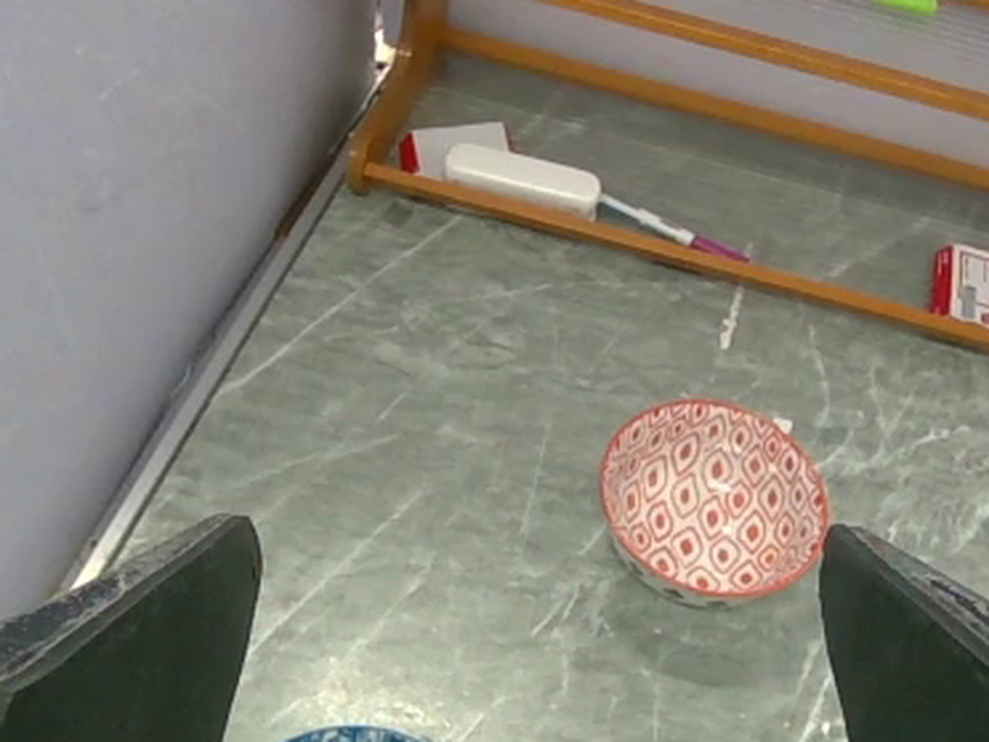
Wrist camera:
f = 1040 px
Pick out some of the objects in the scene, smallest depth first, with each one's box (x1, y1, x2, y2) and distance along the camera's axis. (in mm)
red patterned bowl: [601, 399, 832, 606]; 576 mm
white eraser: [447, 144, 601, 218]; 682 mm
red and white box: [399, 122, 510, 181]; 708 mm

